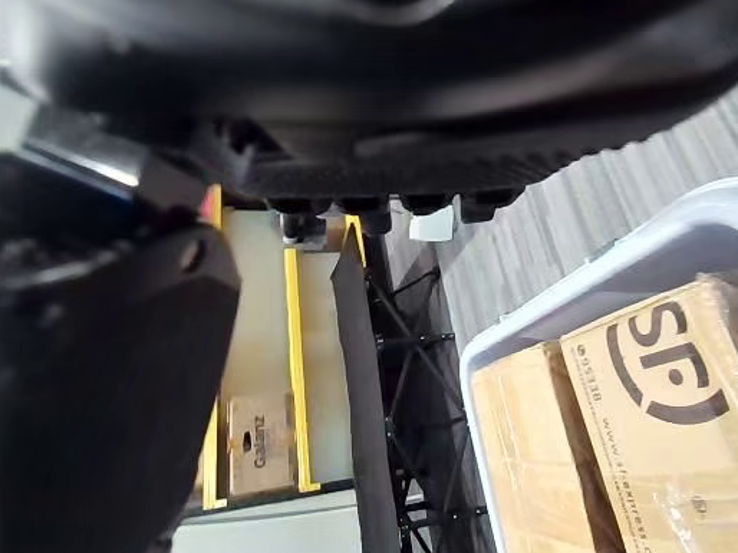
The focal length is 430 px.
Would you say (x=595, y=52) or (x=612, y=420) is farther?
(x=612, y=420)

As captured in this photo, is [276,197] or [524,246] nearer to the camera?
[276,197]

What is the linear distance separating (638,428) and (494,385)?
164 mm

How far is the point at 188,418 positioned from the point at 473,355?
44.2 centimetres

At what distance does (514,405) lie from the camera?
401 millimetres

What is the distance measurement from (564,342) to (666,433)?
101mm

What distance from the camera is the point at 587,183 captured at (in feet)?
3.474

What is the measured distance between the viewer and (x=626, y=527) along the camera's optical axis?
0.934 ft

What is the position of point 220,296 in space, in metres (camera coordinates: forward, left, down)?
(0.070, 0.024, 0.004)

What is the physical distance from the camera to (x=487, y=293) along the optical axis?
60.07 inches

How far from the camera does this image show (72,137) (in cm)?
5.6

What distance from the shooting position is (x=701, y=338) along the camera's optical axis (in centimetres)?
24.2

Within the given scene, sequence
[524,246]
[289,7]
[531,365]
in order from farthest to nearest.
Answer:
[524,246], [531,365], [289,7]

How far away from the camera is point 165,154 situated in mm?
60

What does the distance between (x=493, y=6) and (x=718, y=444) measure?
10.96 inches

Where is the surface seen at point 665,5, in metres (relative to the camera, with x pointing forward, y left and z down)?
(0.045, -0.030, -0.027)

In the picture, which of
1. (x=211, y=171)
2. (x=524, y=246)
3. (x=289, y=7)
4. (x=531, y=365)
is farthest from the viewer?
(x=524, y=246)

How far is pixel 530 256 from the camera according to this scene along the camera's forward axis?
1.285 meters

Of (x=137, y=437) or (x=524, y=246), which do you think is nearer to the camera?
(x=137, y=437)

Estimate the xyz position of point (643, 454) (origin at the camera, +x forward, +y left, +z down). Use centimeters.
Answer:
(27.5, -17.4, 11.4)

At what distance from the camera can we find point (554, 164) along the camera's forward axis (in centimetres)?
6.9

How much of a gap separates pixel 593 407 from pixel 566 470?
0.057 meters
